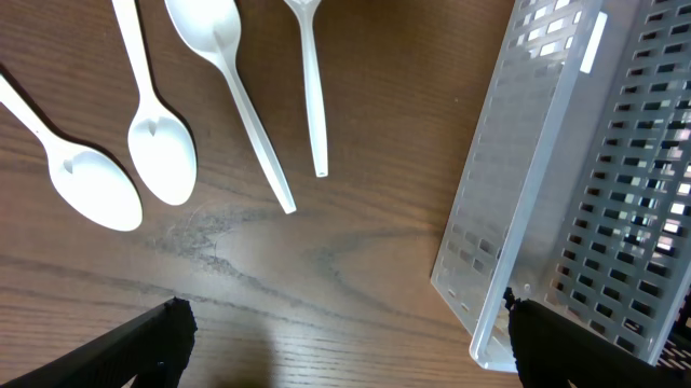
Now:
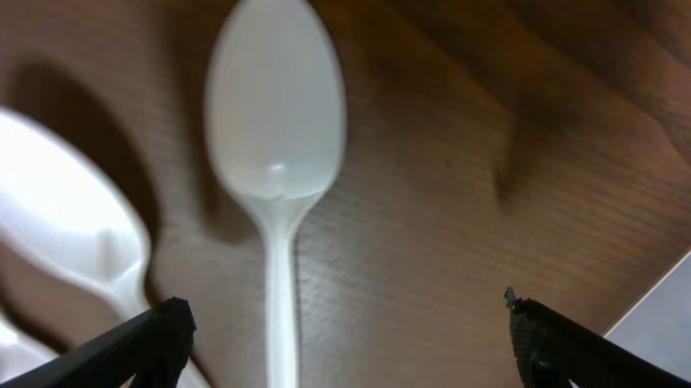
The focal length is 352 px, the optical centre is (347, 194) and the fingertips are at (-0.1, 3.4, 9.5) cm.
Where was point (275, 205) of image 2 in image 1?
[302, 6]
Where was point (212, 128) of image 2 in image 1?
out of view
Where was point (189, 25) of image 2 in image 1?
out of view
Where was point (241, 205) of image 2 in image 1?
[287, 7]
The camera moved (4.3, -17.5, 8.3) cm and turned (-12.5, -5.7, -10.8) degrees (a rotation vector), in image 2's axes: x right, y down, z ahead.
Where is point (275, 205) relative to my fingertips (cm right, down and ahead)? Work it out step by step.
In image 1: (302, 6)
Lens distortion: small
Without the rotation = (302, 6) rotated by (12.5, 5.7, 10.8) degrees = (382, -109)
Shift in y = -109 - 205 = -314 px
Pixels from centre = -109 - 194 = -303 px
Depth = (focal length * move down - pixels from centre * move ahead) / shift = (352 * (-17.5) - (-303) * 8.3) / (-314) = (-6160 - (-2514.9)) / (-314) = -3645.1 / (-314) = 11.6 cm
Right of the camera = (x - centre x) * depth / focal length = (275 - 347) * 11.6 / 352 = -2.4 cm
Down from the camera = (y - centre y) * depth / focal length = (205 - 194) * 11.6 / 352 = 0.4 cm
Offset = (right, down, depth) - fingertips = (-2.4, 0.4, 11.6) - (-0.1, 3.4, 9.5) = (-2.3, -3.0, 2.1) cm
If I closed now, would that point be between the fingertips? no
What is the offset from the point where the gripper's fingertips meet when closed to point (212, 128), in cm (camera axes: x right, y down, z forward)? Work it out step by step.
In image 1: out of view, so can't triangulate
Estimated depth ~ 10.2 cm
Right of the camera = (x - centre x) * depth / focal length = (212 - 347) * 10.2 / 352 = -3.9 cm
Down from the camera = (y - centre y) * depth / focal length = (128 - 194) * 10.2 / 352 = -1.9 cm
Offset = (right, down, depth) - fingertips = (-3.9, -1.9, 10.2) - (-0.1, 3.4, 9.5) = (-3.8, -5.3, 0.7) cm
If I closed now, would that point be between the fingertips? no
